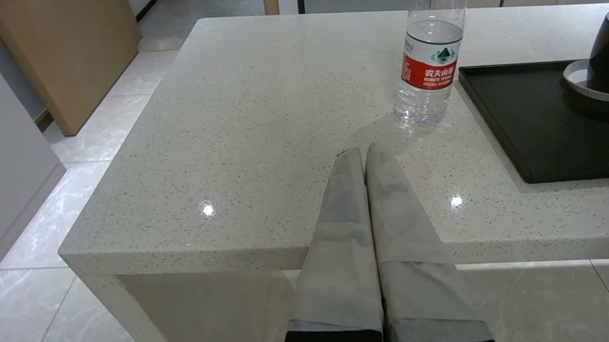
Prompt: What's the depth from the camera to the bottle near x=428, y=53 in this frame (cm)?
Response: 41.8cm

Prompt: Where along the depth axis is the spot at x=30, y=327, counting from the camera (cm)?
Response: 133.5cm

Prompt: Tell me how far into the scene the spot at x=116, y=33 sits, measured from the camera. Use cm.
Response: 281.5cm

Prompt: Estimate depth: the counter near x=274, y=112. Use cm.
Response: 54.1cm

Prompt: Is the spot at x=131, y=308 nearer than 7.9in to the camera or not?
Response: no

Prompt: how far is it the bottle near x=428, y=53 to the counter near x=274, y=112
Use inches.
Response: 8.8in

